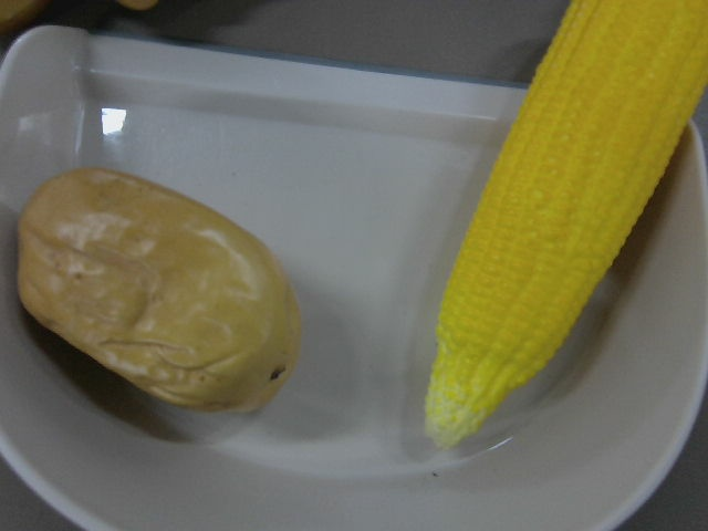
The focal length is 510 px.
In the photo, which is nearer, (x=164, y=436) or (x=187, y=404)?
(x=187, y=404)

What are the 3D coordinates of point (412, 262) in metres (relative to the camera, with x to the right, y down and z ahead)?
(0.022, -0.002, 0.197)

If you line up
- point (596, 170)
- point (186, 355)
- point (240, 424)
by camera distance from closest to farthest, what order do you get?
1. point (186, 355)
2. point (596, 170)
3. point (240, 424)

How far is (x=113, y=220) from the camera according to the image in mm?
141

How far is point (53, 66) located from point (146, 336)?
0.115m

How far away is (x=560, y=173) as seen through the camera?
161 millimetres

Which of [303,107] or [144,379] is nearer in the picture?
[144,379]

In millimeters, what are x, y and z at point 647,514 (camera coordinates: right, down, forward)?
(109, 92, 191)

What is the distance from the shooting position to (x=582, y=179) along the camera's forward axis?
0.523ft

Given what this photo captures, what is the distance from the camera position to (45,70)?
179mm

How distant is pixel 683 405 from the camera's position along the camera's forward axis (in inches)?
5.52

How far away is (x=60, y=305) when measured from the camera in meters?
0.139

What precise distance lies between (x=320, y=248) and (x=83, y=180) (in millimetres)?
82

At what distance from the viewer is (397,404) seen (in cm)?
19.0

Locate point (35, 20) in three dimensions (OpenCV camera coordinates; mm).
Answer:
(-125, -97, 200)

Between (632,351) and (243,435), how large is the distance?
0.137 m

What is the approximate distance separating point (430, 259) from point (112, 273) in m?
0.112

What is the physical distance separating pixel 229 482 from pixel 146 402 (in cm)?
4.2

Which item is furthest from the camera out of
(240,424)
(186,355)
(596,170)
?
(240,424)

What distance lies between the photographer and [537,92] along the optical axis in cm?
17.2

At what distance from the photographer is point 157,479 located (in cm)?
14.7

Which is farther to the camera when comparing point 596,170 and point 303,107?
point 303,107

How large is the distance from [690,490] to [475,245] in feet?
0.419
